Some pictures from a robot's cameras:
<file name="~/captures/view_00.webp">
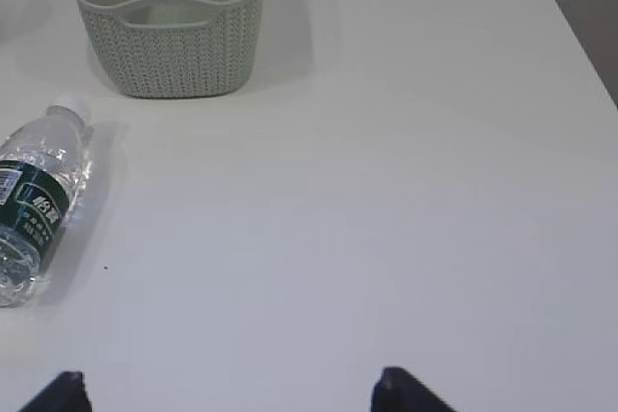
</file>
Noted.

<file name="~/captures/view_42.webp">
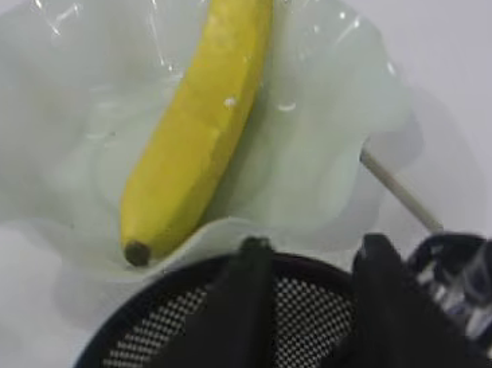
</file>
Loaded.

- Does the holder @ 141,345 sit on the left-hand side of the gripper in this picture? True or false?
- True.
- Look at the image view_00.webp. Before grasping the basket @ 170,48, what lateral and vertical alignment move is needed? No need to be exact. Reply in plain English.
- It needs 4 centimetres left and 3 centimetres up.
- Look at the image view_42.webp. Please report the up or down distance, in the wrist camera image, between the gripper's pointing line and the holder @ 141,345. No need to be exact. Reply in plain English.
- 5 centimetres down in the wrist view.
